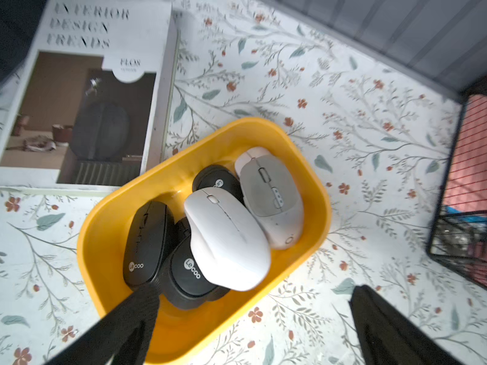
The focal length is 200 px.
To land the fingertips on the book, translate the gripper 215 mm to the left, 18 mm up and 178 mm forward.
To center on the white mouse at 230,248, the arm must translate left.
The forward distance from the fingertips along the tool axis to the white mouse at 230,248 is 77 mm.
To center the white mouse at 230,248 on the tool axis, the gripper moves 26 mm to the left and 48 mm down.
